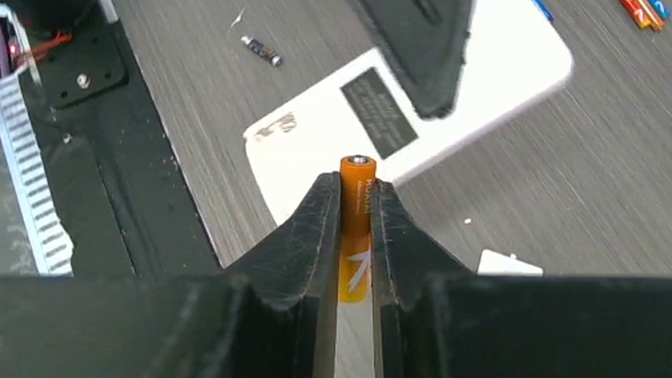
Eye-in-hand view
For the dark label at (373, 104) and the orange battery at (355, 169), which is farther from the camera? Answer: dark label
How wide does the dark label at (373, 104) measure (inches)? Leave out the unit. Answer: 0.6
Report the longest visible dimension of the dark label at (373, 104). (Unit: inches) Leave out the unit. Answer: 1.3
